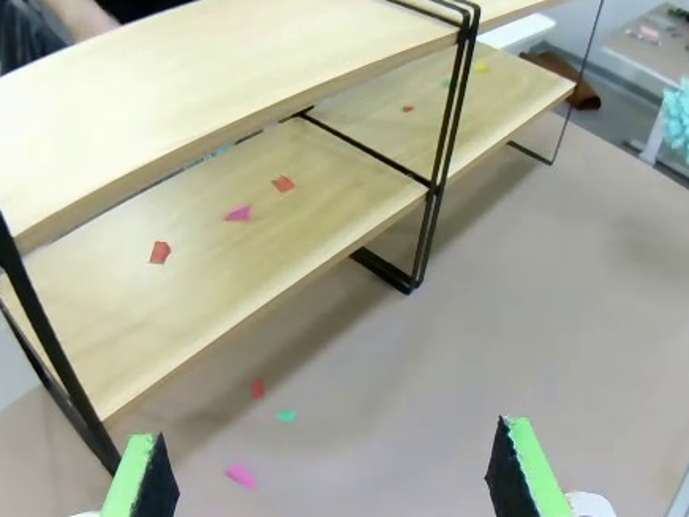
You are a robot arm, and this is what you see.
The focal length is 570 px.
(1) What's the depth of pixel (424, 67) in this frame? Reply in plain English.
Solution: It's roughly 80.8 cm from the lens.
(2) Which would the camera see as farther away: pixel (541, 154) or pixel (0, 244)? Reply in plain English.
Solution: Pixel (541, 154) sits farther back.
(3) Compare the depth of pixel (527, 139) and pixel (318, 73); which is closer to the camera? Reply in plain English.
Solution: The closer one is pixel (318, 73).
